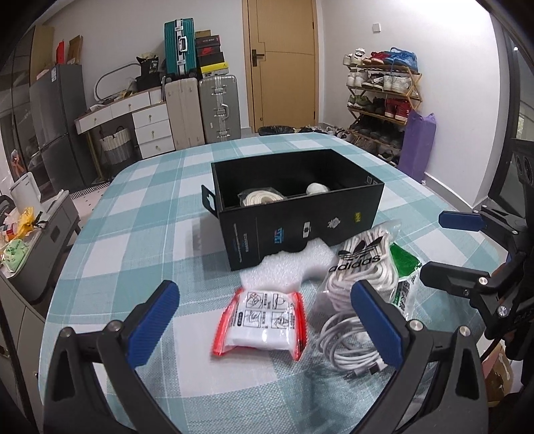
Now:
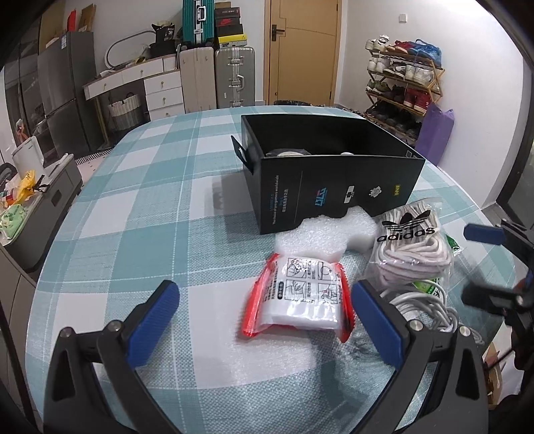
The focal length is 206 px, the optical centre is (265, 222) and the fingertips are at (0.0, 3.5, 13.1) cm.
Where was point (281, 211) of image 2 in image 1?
[245, 251]
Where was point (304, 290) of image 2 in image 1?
[260, 318]
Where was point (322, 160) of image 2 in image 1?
[276, 205]
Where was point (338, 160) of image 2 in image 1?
[292, 202]
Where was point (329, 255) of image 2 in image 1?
[285, 287]
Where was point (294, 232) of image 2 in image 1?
[256, 268]
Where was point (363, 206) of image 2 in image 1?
[323, 237]
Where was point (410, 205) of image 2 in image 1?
[368, 231]
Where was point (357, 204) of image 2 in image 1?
[318, 236]
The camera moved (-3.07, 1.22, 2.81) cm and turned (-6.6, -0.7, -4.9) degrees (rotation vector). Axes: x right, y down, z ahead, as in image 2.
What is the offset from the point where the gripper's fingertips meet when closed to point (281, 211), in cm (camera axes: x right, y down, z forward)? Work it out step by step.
Match in image 1: (245, 251)
Lens distortion: small
With the camera's turn undone = (245, 251) rotated by (6.6, 0.7, 4.9) degrees = (246, 225)
Parallax in x = 246 - 281 = -35 px
Pixels from centre = 246 - 265 = -19 px
Depth = (focal length * move right - pixels from centre * move ahead) / parallax = (206 * (-3.07) - (-19) * 2.81) / (-35) = (-632.42 - (-53.39)) / (-35) = -579.03 / (-35) = 16.5 cm
Right of the camera = (x - centre x) * depth / focal length = (281 - 265) * 16.5 / 206 = 1.3 cm
Down from the camera = (y - centre y) * depth / focal length = (211 - 222) * 16.5 / 206 = -0.9 cm
From the fingertips = (right, down, depth) - fingertips = (1.3, -0.9, 16.5) - (0.0, 3.5, 13.1) = (1.3, -4.4, 3.4) cm
Is that point where the fingertips would close? no
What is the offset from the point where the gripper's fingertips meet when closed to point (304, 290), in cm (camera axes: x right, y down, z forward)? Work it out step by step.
Match in image 1: (260, 318)
Lens distortion: too large to triangulate
Estimated depth ~ 11.6 cm
Right of the camera ~ 2.3 cm
Down from the camera ~ 4.1 cm
From the fingertips = (right, down, depth) - fingertips = (2.3, 4.1, 11.6) - (0.0, 3.5, 13.1) = (2.3, 0.6, -1.5) cm
Is that point where the fingertips would close? maybe
